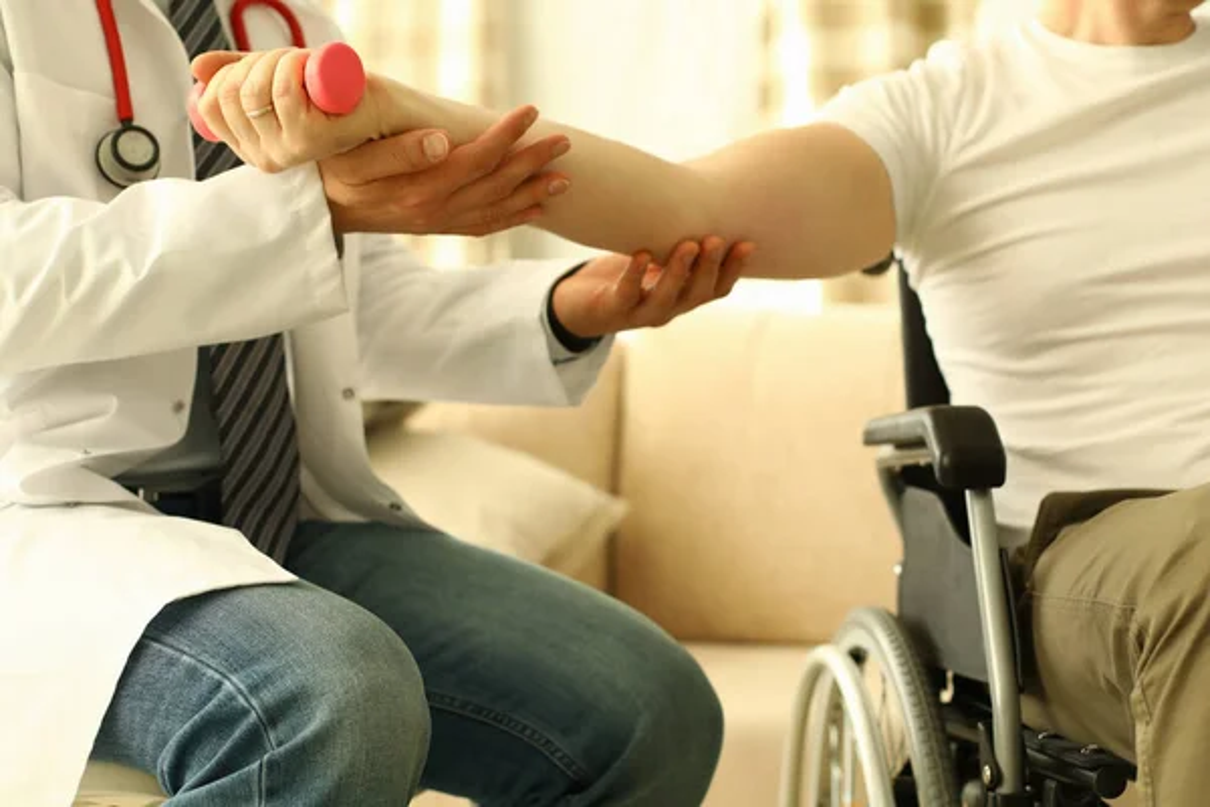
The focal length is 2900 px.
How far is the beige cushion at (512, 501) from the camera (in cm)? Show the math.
Edges: (369, 447), (615, 528)
Actual size ≈ 29.3 cm
Size in the image = √((615 - 369)² + (528 - 447)²) = 259 px
Depth = focal length · actual size / size in the image = 2900 · 29.3 / 259 = 328.1 cm
